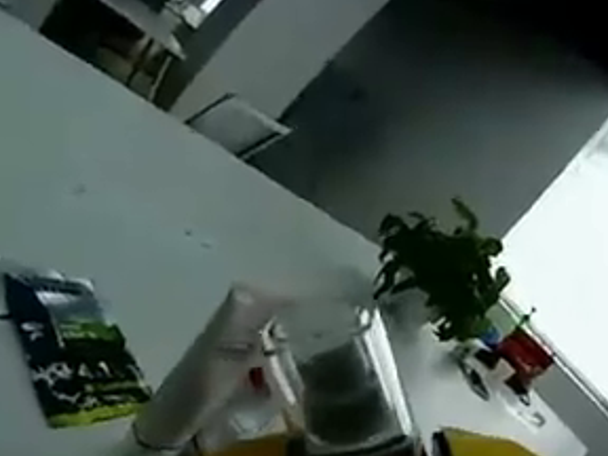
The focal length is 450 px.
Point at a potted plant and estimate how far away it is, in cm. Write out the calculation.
Position in the image: (435, 262)
Opposite edges: (380, 224), (497, 300)
Size in pixels = √((497 − 380)² + (300 − 224)²) = 140 px
Real size ≈ 36.6 cm
Distance from the camera = focal length × real size ÷ size in pixels = 450 × 36.6 ÷ 140 = 117.6 cm
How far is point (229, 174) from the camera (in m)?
1.09
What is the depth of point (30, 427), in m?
0.22
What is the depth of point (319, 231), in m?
1.32
